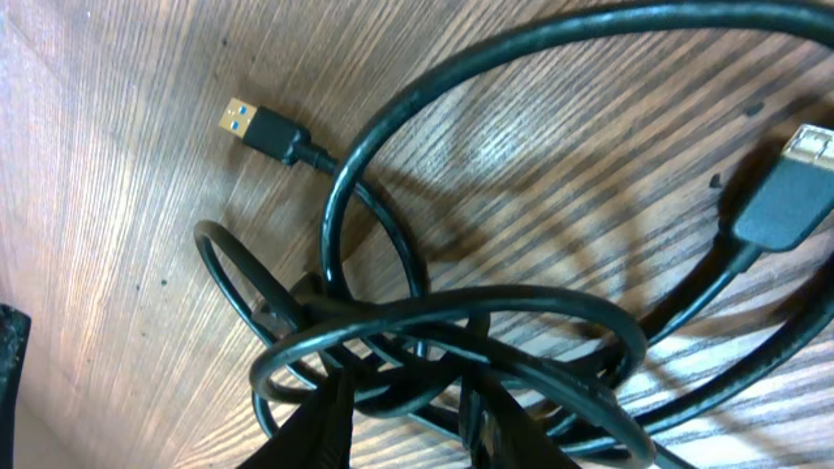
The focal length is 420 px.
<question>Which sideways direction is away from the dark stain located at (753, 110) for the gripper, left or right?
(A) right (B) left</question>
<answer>B</answer>
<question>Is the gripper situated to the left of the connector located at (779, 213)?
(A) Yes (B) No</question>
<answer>A</answer>
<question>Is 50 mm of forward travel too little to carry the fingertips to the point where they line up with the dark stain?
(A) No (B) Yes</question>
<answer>A</answer>
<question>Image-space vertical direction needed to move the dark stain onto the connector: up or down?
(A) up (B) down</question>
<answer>B</answer>
